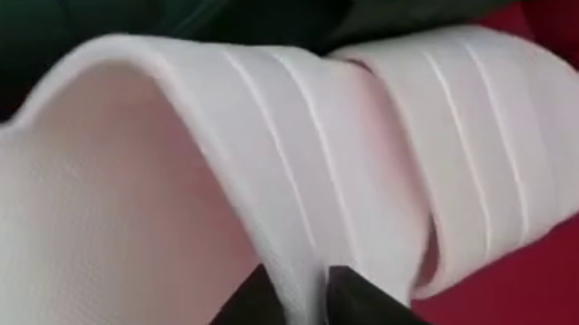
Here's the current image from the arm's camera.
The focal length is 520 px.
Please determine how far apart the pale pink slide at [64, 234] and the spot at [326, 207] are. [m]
0.065
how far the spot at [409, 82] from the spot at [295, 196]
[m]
0.075
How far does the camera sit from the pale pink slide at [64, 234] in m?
0.123
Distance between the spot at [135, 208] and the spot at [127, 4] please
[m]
0.052
